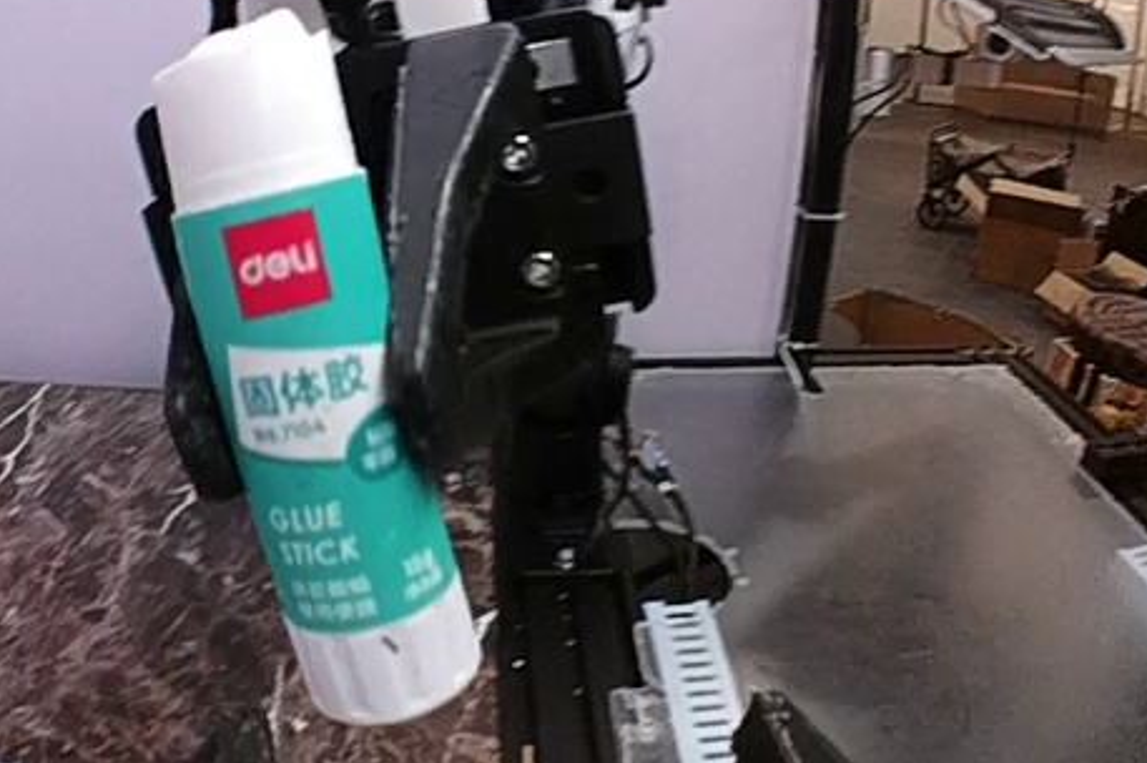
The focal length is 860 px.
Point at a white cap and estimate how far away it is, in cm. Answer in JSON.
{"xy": [252, 106], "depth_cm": 8.6}
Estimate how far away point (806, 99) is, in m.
0.712
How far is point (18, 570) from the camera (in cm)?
48.2
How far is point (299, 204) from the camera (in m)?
0.087
